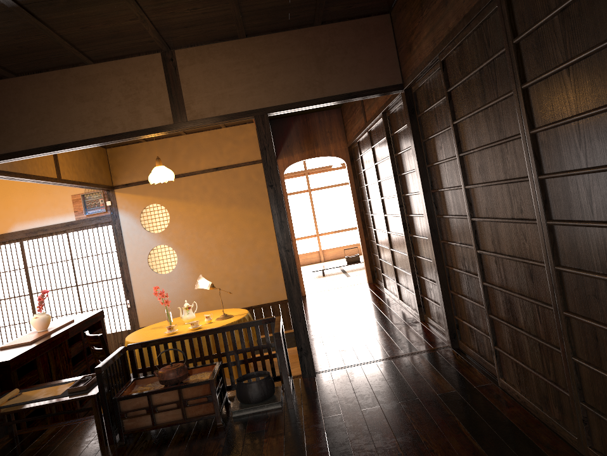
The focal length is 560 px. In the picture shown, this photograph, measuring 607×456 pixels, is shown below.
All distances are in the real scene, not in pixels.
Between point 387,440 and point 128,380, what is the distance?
6.84 ft

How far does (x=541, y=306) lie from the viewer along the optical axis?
8.39 feet

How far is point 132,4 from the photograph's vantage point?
3215 millimetres

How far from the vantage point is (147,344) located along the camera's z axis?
13.7 ft

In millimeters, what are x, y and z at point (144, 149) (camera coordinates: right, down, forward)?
(-2280, -1117, 8030)

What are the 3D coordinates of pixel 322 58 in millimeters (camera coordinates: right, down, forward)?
(146, -1282, 4209)

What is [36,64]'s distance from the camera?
13.1 feet

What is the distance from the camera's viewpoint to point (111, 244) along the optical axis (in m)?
10.9

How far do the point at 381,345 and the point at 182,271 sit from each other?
13.5 ft

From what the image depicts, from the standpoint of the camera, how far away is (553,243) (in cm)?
234

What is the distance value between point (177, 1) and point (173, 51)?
0.88 m

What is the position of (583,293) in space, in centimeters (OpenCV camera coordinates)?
(109, 25, 218)

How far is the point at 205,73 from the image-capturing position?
418cm

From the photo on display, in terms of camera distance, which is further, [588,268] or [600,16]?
[588,268]

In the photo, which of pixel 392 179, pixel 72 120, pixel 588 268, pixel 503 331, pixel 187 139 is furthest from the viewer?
pixel 187 139

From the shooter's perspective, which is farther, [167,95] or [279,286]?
[279,286]

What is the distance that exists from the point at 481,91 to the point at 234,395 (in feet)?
8.98

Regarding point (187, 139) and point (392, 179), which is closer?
point (392, 179)

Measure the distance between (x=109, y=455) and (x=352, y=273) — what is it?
6.57m

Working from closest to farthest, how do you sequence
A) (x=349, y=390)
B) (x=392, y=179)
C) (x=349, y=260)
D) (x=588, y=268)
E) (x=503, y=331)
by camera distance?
(x=588, y=268) < (x=503, y=331) < (x=349, y=390) < (x=392, y=179) < (x=349, y=260)

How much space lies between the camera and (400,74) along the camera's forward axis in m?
4.23

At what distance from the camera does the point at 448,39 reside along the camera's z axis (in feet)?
9.95

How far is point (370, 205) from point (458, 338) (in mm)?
3138
